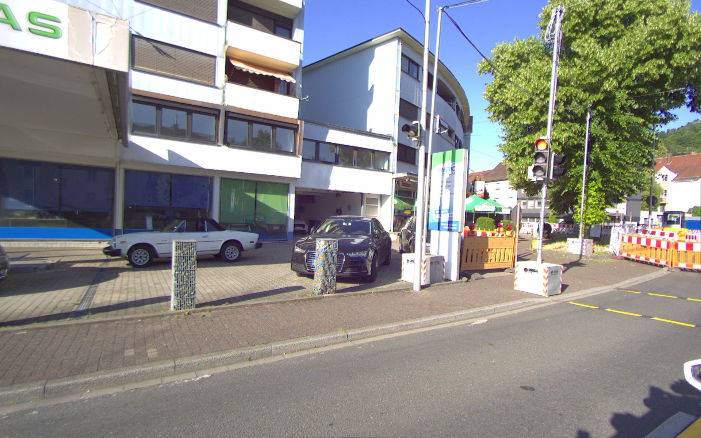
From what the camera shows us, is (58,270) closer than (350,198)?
Yes

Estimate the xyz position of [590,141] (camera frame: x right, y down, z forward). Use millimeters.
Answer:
(10616, -3443, 16043)

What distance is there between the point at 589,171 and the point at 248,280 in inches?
645

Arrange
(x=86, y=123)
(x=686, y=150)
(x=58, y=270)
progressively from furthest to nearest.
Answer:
1. (x=686, y=150)
2. (x=86, y=123)
3. (x=58, y=270)

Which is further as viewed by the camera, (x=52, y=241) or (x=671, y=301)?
(x=52, y=241)

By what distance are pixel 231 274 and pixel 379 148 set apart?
1440cm

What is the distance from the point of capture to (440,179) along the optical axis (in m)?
8.92

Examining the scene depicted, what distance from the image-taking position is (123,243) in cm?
907

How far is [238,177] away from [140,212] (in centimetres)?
429

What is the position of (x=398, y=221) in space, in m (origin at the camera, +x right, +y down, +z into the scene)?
(2.86, 0.00, 22.58)

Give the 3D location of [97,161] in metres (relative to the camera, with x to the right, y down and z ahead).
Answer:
(-9.92, -2.26, 13.94)

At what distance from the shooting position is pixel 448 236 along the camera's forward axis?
28.6 ft

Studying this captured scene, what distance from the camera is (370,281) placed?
792 cm

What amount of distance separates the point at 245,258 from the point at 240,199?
6810 millimetres

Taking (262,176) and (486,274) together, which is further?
(262,176)

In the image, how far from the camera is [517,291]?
24.9ft

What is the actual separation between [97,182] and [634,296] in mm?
17458

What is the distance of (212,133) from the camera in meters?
15.6

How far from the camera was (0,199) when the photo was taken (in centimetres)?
1260

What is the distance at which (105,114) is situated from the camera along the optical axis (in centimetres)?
1023

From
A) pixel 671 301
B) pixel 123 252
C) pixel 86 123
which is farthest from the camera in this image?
pixel 86 123

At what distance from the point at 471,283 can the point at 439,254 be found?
927 mm

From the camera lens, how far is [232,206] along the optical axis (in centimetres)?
1683
